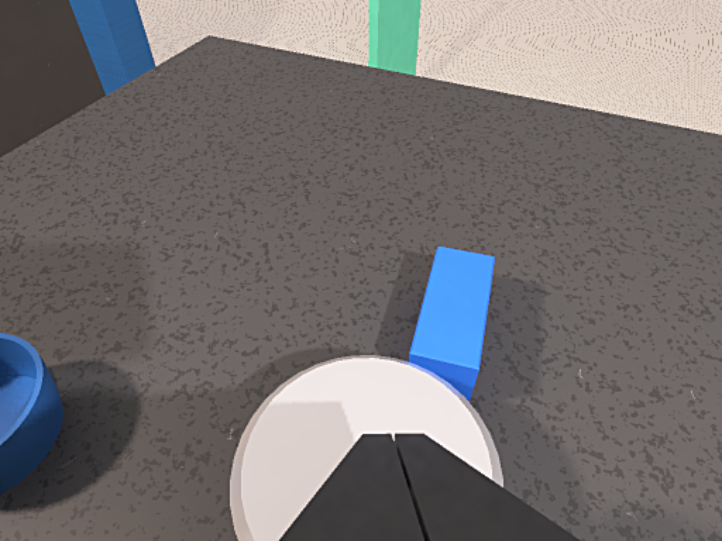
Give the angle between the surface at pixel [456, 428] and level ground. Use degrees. Roughly 0°.
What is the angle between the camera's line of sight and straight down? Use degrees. Roughly 44°.
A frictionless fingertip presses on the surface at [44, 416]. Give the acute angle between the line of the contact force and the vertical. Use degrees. Roughly 83°.
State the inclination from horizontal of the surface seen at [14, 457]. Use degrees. Roughly 83°.
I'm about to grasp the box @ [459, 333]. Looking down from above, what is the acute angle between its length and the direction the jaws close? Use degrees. Roughly 73°.
